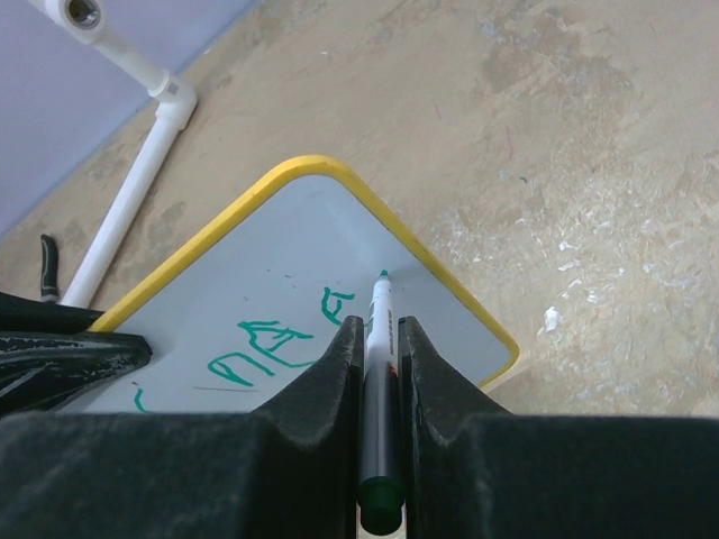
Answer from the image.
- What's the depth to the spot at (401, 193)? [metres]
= 0.41
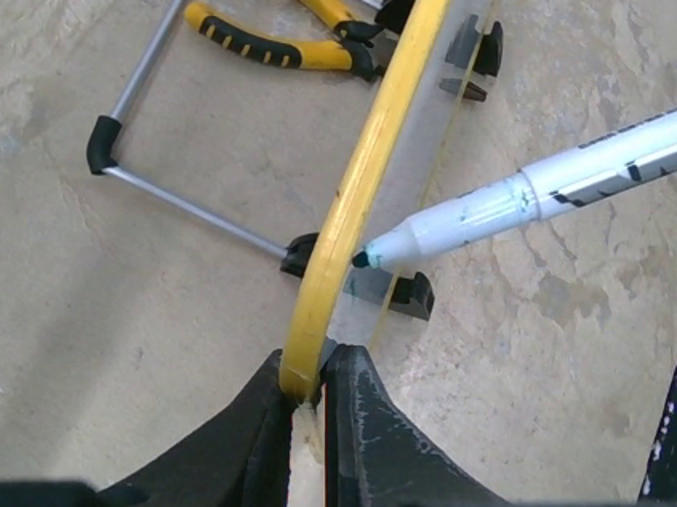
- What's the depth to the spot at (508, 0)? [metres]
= 0.41
